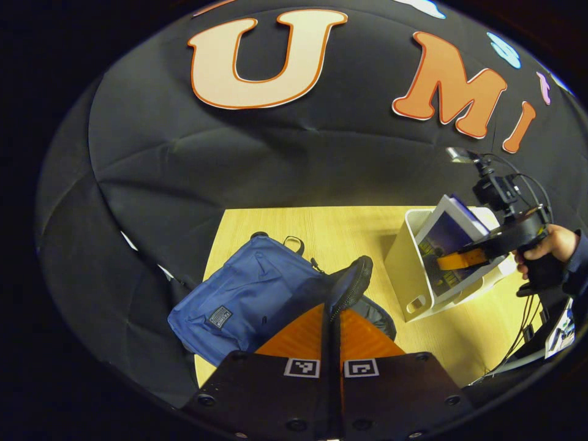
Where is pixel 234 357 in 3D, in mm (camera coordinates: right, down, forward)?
(-30, 69, 65)

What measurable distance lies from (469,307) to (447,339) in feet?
0.449

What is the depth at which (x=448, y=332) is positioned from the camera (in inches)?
11.39

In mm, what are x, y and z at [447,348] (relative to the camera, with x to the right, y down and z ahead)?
(348, 353, 258)

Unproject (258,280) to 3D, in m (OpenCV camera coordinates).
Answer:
(-0.072, 0.131, 0.361)

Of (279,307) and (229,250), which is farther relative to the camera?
(229,250)

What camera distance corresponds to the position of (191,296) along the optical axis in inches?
11.89

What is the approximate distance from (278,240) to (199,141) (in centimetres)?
37.8

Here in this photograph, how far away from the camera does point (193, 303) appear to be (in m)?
0.296

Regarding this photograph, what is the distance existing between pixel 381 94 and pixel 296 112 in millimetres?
195

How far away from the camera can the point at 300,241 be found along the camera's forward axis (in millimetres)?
559

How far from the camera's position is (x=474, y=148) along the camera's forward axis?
0.387 meters

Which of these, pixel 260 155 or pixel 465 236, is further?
pixel 260 155

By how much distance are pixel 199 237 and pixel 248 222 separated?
214mm

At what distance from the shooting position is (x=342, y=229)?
585 millimetres

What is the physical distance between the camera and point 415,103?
1.019 feet

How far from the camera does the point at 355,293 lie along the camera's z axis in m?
0.138

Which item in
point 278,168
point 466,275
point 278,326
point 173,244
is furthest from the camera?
point 173,244

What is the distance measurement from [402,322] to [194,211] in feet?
2.296

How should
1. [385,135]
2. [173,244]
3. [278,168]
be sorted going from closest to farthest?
[385,135] → [278,168] → [173,244]

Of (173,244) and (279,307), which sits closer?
(279,307)

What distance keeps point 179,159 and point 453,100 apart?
2.395ft

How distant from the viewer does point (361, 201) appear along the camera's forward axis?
628 millimetres
